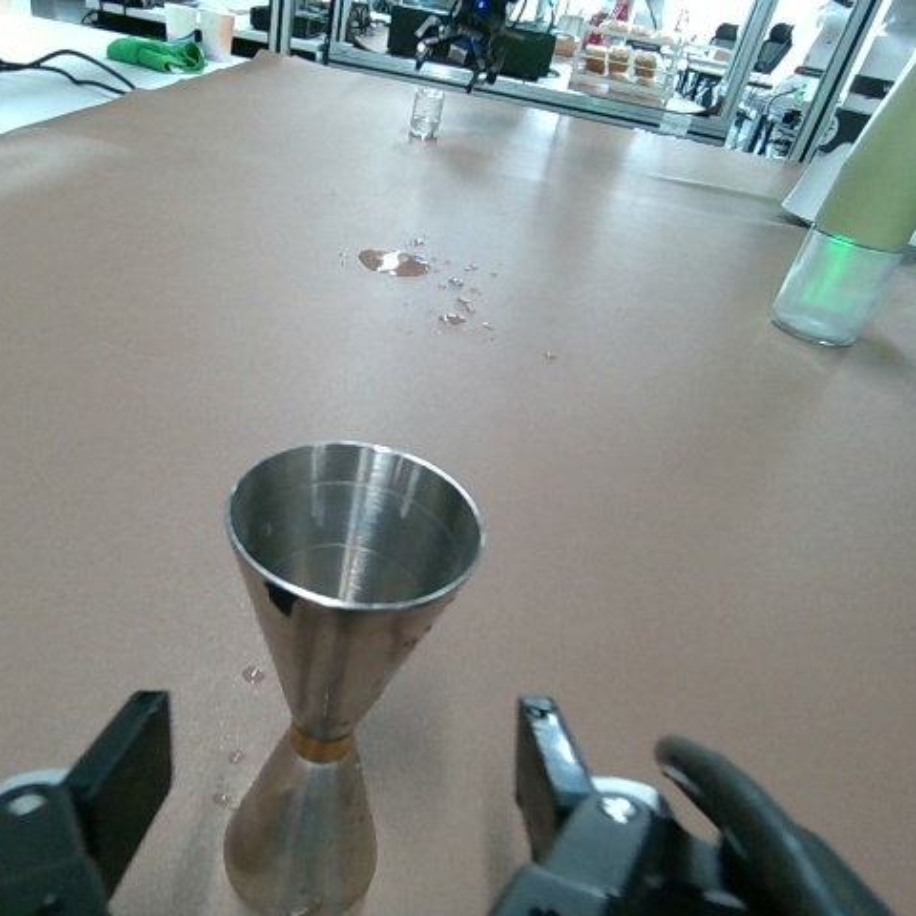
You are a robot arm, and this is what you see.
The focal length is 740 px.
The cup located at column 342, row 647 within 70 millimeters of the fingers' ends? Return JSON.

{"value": true}

